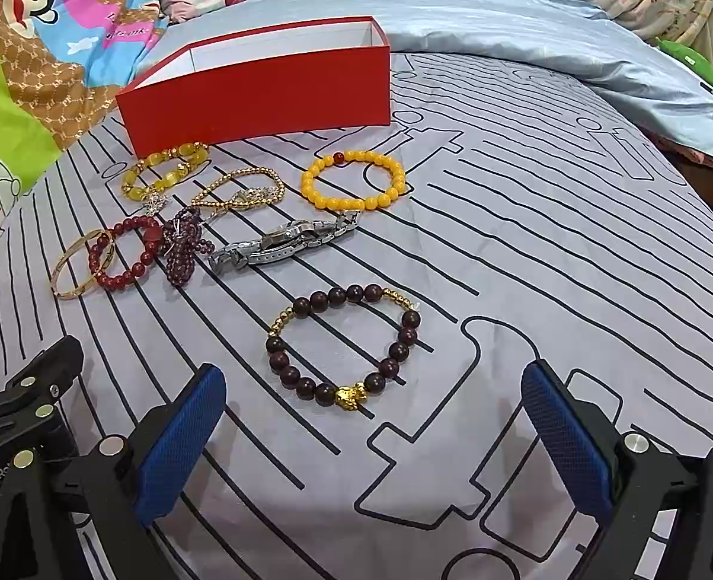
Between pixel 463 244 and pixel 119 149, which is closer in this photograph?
pixel 463 244

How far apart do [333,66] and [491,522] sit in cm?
27.5

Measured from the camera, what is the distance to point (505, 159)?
22.8 centimetres

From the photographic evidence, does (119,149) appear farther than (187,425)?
Yes

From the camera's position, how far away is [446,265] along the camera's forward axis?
173 millimetres

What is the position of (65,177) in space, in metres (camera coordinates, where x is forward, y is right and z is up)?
(0.273, -0.299, 0.107)

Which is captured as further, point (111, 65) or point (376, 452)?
point (111, 65)

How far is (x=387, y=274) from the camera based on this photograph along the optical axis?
173 mm

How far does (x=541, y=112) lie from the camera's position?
0.281 metres

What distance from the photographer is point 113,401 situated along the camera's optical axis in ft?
0.439

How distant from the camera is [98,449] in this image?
0.064 metres

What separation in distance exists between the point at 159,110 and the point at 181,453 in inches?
10.48

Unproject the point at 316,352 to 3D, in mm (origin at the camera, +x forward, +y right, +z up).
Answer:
(149, -17, -26)

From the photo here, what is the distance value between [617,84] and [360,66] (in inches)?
17.07

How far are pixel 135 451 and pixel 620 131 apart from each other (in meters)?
0.403

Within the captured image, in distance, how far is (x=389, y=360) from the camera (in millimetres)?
139

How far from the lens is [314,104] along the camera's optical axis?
0.249m

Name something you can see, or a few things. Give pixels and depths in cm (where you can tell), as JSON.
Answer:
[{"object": "silver watch", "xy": [284, 244], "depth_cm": 18.2}, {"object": "orange bead bracelet", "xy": [353, 179]}, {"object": "open red box", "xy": [260, 95], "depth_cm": 24.0}, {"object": "gold charm", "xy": [349, 397], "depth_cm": 13.0}, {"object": "light blue quilt", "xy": [521, 33], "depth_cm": 42.6}]
